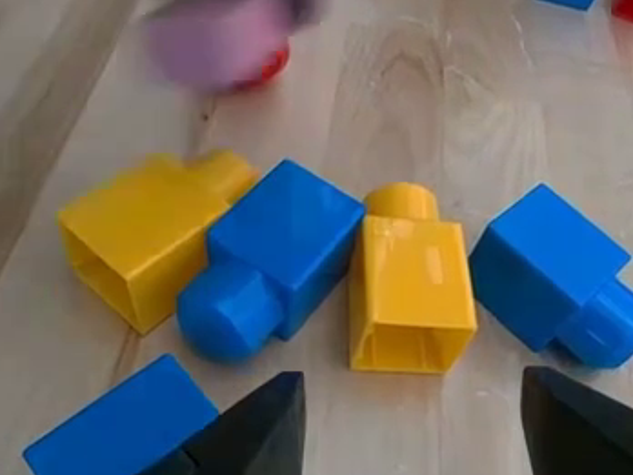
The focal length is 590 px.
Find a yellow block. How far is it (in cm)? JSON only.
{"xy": [137, 224], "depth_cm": 16.1}
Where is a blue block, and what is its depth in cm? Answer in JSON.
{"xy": [550, 262], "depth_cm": 17.8}
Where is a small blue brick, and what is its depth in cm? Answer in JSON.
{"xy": [133, 426], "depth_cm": 13.2}
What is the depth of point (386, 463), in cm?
16.9
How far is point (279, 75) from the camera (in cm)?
25.0
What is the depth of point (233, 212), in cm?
16.8
